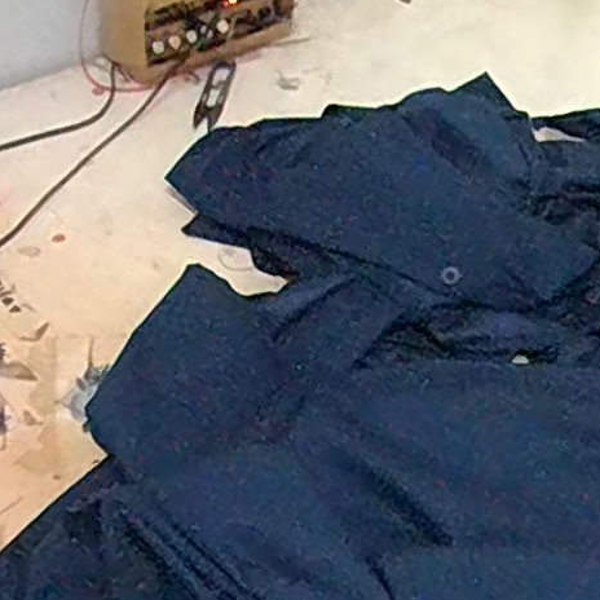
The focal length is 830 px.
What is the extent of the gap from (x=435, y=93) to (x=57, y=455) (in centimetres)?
39.2

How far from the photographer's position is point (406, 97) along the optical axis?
649 mm

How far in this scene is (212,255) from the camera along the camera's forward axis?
59.5 centimetres

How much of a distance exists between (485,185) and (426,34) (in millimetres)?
338

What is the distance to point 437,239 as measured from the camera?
0.56 metres

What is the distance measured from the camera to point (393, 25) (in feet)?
2.83

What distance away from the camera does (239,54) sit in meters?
0.78

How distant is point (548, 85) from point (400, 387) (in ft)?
1.50

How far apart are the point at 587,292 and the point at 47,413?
1.142 ft

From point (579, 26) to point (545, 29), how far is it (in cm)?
3.7

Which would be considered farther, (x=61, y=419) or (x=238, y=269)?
(x=238, y=269)

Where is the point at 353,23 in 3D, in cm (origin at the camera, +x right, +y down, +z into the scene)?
(5.6, -28.7, 86.2)

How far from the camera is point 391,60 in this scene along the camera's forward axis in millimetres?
816

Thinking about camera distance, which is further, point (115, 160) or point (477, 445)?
point (115, 160)

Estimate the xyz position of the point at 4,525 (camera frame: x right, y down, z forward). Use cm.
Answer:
(-15.6, 11.9, 44.3)

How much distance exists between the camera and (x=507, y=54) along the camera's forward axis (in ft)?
2.75

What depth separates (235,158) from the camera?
0.62 m

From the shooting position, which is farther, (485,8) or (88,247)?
(485,8)

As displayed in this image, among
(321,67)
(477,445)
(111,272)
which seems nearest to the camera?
(477,445)

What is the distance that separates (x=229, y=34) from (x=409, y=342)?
0.42 m

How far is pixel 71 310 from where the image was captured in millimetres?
546

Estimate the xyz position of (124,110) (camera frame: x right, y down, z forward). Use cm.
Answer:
(-15.1, -16.3, 71.6)

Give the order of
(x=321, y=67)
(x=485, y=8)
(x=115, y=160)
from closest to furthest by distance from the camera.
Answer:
(x=115, y=160) → (x=321, y=67) → (x=485, y=8)
